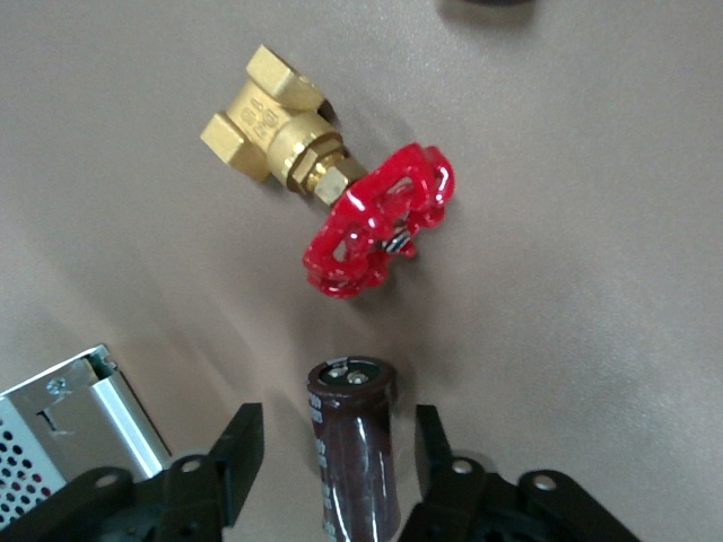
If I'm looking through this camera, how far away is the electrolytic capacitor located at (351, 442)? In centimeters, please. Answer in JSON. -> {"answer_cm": 13.8}
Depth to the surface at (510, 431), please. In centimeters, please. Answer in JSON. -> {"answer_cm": 16.3}
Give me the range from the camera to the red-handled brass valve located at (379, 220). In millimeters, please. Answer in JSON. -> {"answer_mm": 105}
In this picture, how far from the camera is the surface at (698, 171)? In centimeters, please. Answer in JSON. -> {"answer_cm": 13.3}
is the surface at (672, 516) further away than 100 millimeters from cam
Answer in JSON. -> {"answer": true}
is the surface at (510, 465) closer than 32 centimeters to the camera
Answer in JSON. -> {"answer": true}
